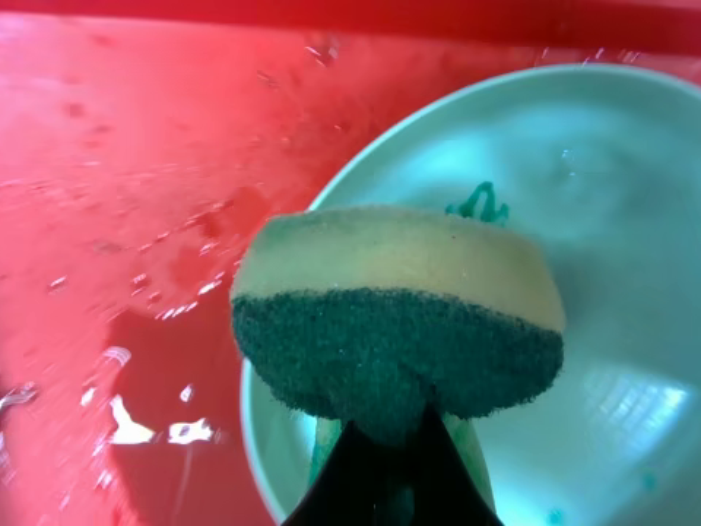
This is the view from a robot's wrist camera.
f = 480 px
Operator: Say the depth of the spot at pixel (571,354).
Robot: That's 15.6 centimetres.
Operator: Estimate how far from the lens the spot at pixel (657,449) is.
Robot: Somewhere near 16.8 centimetres.
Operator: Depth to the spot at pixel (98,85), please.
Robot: Around 12.9 centimetres.
